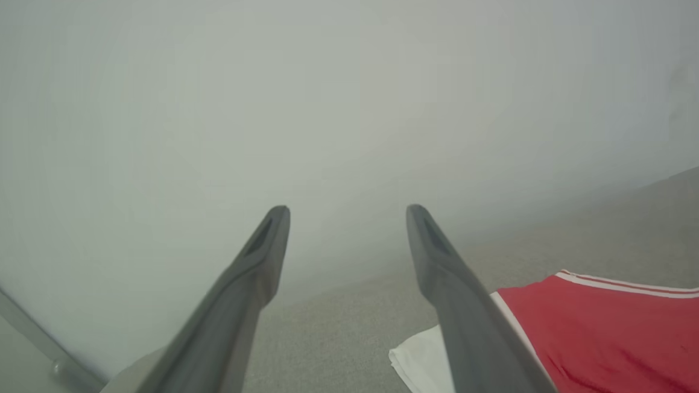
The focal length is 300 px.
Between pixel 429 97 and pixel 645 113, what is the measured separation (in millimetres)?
489

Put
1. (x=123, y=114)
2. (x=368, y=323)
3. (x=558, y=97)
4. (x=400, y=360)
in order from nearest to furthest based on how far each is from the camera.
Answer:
(x=400, y=360) < (x=368, y=323) < (x=123, y=114) < (x=558, y=97)

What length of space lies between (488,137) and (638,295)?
346 millimetres

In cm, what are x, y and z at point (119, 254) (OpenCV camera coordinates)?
(-41.5, 10.5, 53.0)

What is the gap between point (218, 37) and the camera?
42.1 centimetres

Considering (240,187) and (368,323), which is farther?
(240,187)

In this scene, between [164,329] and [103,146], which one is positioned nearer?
[103,146]

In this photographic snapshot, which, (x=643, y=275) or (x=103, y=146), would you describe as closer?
(x=643, y=275)

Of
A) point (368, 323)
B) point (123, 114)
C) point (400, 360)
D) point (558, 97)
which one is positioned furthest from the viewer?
point (558, 97)

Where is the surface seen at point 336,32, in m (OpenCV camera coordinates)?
(-0.020, -0.248, 0.440)

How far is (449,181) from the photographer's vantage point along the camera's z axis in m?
0.57

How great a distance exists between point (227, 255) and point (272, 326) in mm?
225

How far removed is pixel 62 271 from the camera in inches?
20.75

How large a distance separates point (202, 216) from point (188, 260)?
3.90 inches

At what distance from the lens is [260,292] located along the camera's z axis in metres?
0.08

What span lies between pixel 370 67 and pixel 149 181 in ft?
1.32

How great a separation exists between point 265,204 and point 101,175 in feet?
0.85

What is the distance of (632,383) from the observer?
20.2 centimetres

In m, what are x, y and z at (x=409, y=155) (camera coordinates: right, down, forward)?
(0.109, -0.075, 0.533)

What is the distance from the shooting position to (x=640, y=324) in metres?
0.23

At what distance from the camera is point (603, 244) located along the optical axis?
0.36 metres

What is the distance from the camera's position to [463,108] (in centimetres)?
51.3

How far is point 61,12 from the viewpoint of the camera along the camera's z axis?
1.245 ft
